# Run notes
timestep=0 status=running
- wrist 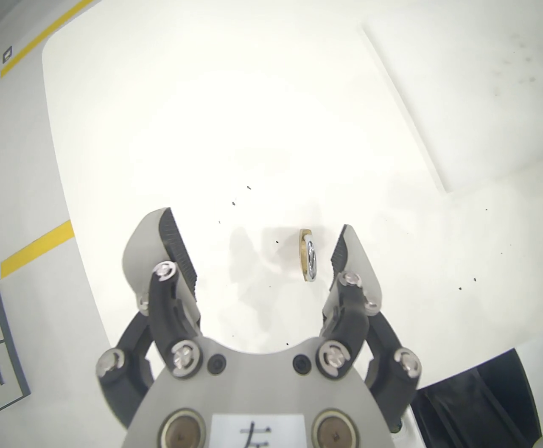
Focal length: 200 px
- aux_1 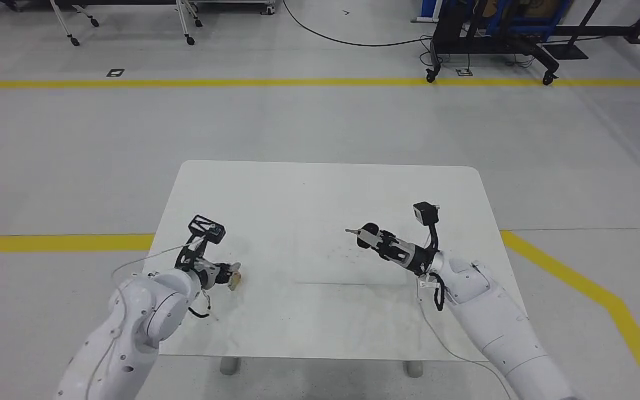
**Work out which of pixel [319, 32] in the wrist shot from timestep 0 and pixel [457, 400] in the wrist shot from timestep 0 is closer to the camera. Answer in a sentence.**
Comparing how far pixel [319, 32] in the wrist shot from timestep 0 and pixel [457, 400] in the wrist shot from timestep 0 are from the camera, the nearer is pixel [319, 32] in the wrist shot from timestep 0.

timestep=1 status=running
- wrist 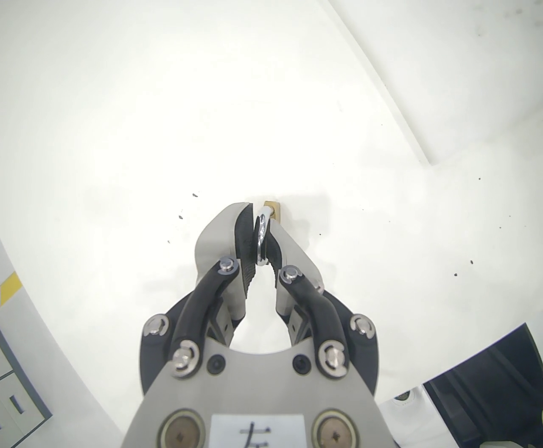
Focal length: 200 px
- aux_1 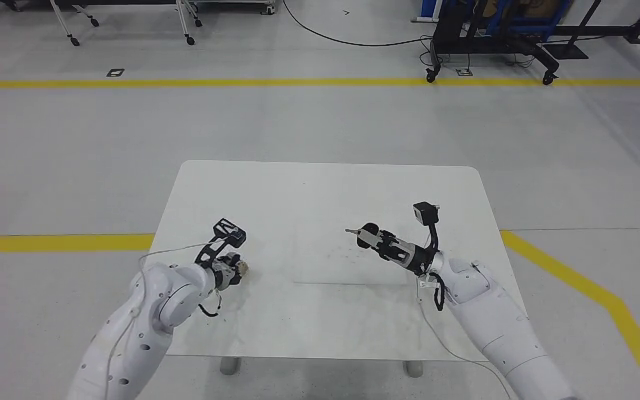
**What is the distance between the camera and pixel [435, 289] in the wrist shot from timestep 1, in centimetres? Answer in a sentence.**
Pixel [435, 289] in the wrist shot from timestep 1 appears at a camera distance of 17.2 cm.

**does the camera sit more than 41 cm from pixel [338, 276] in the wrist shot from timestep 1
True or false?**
false

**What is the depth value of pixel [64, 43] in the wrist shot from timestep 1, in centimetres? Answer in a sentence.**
Along the camera's viewing axis, pixel [64, 43] in the wrist shot from timestep 1 is 17.2 cm out.

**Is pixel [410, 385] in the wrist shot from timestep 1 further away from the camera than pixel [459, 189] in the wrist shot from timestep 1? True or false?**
true

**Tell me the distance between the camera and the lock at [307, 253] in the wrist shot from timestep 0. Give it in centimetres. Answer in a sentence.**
The camera is separated from the lock at [307, 253] in the wrist shot from timestep 0 by 18.1 cm.

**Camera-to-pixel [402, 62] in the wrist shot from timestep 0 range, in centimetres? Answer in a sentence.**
Along the camera's viewing axis, pixel [402, 62] in the wrist shot from timestep 0 is 19.7 cm out.

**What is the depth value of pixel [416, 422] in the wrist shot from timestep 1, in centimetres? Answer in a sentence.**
The distance between the lens and pixel [416, 422] in the wrist shot from timestep 1 is 50.2 cm.

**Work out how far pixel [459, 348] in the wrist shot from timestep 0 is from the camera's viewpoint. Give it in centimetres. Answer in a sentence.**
The camera depth at pixel [459, 348] in the wrist shot from timestep 0 is 19.3 cm.

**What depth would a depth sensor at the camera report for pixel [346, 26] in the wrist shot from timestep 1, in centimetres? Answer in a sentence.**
Relative to the camera, pixel [346, 26] in the wrist shot from timestep 1 sits at a depth of 15.2 cm.

